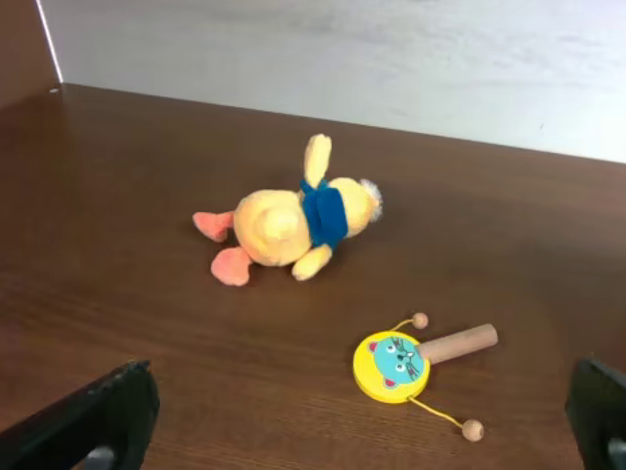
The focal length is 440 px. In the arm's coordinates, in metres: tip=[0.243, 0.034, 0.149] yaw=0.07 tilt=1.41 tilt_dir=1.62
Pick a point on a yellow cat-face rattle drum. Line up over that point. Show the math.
Yellow cat-face rattle drum: pixel (392, 360)
Where the gripper would land: below the image
Gap right in the image: about 0.033 m
Gap up in the image: about 0.122 m
Image right, in the arm's axes = (cos(yaw), sin(yaw)) = (cos(0.07), sin(0.07)) = (0.998, 0.070)
Image up, in the arm's axes = (-sin(yaw), cos(yaw)) = (-0.070, 0.998)
Move = gap right * image right + gap up * image up = 0.033 * (0.998, 0.070) + 0.122 * (-0.070, 0.998) = (0.024, 0.124) m
Target = tip + move = (0.243, 0.034) + (0.024, 0.124) = (0.267, 0.158) m
Distance to move = sqrt(0.024^2 + 0.124^2) = 0.126 m
Lined up before the move (within 0.02 m)? 0.126 >= 0.02, so no
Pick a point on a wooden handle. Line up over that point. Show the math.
Wooden handle: pixel (446, 348)
Where the gripper would land: below the image
Gap right in the image: about 0.070 m
Gap up in the image: about 0.135 m
Image right, in the arm's axes = (cos(yaw), sin(yaw)) = (cos(0.07), sin(0.07)) = (0.998, 0.070)
Image up, in the arm's axes = (-sin(yaw), cos(yaw)) = (-0.070, 0.998)
Move = gap right * image right + gap up * image up = 0.070 * (0.998, 0.070) + 0.135 * (-0.070, 0.998) = (0.060, 0.140) m
Target = tip + move = (0.243, 0.034) + (0.060, 0.140) = (0.303, 0.174) m
Distance to move = sqrt(0.060^2 + 0.140^2) = 0.152 m
Lined up before the move (within 0.02 m)? 0.152 >= 0.02, so no
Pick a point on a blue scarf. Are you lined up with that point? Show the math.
Blue scarf: pixel (324, 208)
Where the gripper would land: below the image
Gap right in the image: about -0.022 m
Gap up in the image: about 0.233 m
Image right, in the arm's axes = (cos(yaw), sin(yaw)) = (cos(0.07), sin(0.07)) = (0.998, 0.070)
Image up, in the arm's axes = (-sin(yaw), cos(yaw)) = (-0.070, 0.998)
Move = gap right * image right + gap up * image up = -0.022 * (0.998, 0.070) + 0.233 * (-0.070, 0.998) = (-0.038, 0.231) m
Target = tip + move = (0.243, 0.034) + (-0.038, 0.231) = (0.205, 0.265) m
Distance to move = sqrt((-0.038)^2 + 0.231^2) = 0.234 m
Lined up (within 0.02 m)? 0.234 >= 0.02, so no
